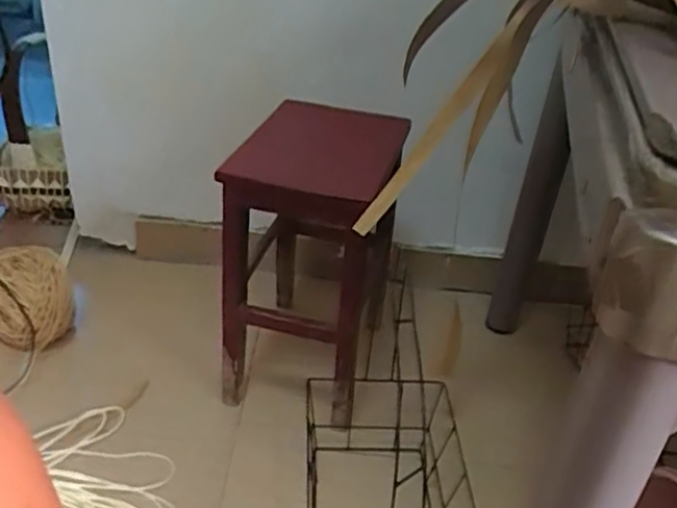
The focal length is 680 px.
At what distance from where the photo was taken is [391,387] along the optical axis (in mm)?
1107

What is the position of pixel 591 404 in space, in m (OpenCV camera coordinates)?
(0.183, 0.109, 0.491)

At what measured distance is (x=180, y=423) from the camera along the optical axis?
3.959 feet

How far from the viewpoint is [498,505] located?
1190mm

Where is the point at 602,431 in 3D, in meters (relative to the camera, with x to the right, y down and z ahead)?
(0.192, 0.129, 0.491)

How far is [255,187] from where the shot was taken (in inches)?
38.68

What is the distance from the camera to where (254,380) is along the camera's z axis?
1266 mm

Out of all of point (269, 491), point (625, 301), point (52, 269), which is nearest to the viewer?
point (625, 301)

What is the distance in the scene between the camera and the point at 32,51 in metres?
1.667

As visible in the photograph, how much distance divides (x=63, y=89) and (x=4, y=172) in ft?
1.127

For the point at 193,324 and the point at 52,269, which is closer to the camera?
the point at 52,269

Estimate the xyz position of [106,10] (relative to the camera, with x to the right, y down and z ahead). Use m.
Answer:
(-0.437, -0.459, 1.279)

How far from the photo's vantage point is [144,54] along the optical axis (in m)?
1.275

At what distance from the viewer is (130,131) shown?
4.705ft

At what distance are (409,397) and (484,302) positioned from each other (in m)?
0.477

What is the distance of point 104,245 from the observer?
1.616m

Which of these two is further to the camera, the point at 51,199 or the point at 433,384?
the point at 51,199

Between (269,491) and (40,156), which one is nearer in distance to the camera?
(269,491)

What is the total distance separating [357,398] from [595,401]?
675 millimetres

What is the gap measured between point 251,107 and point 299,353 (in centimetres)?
46.9

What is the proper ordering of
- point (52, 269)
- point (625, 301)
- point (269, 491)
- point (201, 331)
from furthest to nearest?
point (201, 331), point (52, 269), point (269, 491), point (625, 301)

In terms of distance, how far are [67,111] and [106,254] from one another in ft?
1.124

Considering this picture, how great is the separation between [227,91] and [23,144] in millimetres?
685
